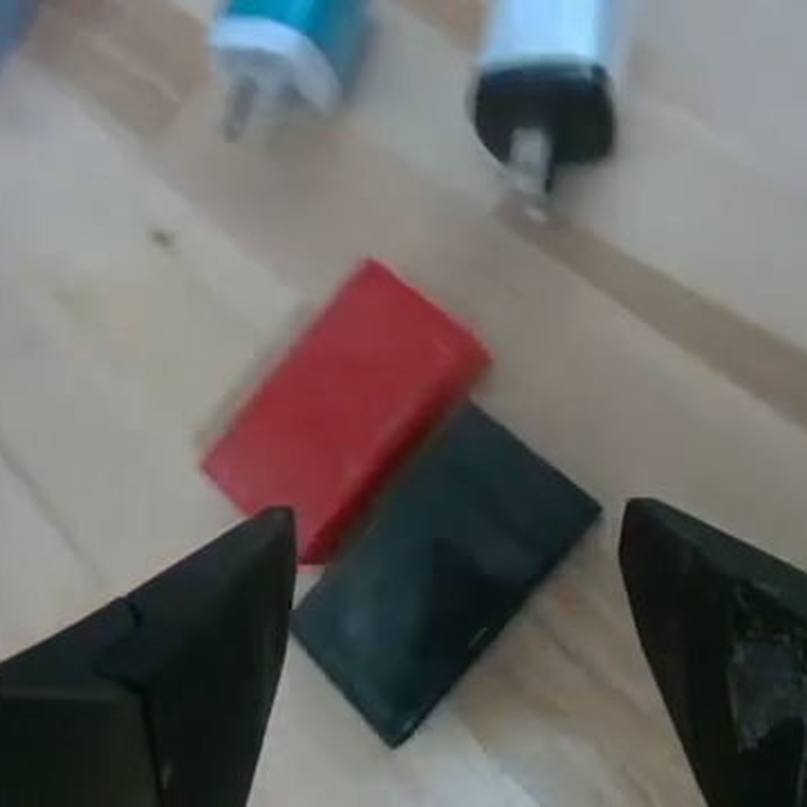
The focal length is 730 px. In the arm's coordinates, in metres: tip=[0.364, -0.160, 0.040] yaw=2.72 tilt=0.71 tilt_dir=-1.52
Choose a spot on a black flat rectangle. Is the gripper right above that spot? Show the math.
Black flat rectangle: at (447, 568)
Where the gripper would land: (522, 553)
Gap right in the image ≈ -0.015 m
Gap up in the image ≈ -0.002 m
Image right, in the arm's axes = (cos(yaw), sin(yaw)) = (cos(2.72), sin(2.72)) = (-0.912, 0.409)
Image up, in the arm's axes = (-sin(yaw), cos(yaw)) = (-0.409, -0.912)
Move = gap right * image right + gap up * image up = -0.015 * (-0.912, 0.409) + (-0.002) * (-0.409, -0.912) = (0.014, -0.004) m
New position = tip + move = (0.364, -0.160) + (0.014, -0.004) = (0.378, -0.164) m
Distance to move = sqrt(0.014^2 + (-0.004)^2) = 0.015 m
Lined up (within 0.02 m)? 0.015 < 0.02, so yes
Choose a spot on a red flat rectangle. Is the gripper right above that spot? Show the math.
Red flat rectangle: at (348, 404)
Where the gripper would land: (522, 553)
Gap right in the image ≈ -0.036 m
Gap up in the image ≈ 0.033 m
Image right, in the arm's axes = (cos(yaw), sin(yaw)) = (cos(2.72), sin(2.72)) = (-0.912, 0.409)
Image up, in the arm's axes = (-sin(yaw), cos(yaw)) = (-0.409, -0.912)
Move = gap right * image right + gap up * image up = -0.036 * (-0.912, 0.409) + 0.033 * (-0.409, -0.912) = (0.019, -0.045) m
New position = tip + move = (0.364, -0.160) + (0.019, -0.045) = (0.383, -0.205) m
Distance to move = sqrt(0.019^2 + (-0.045)^2) = 0.049 m
Lined up (within 0.02 m)? 0.049 >= 0.02, so no
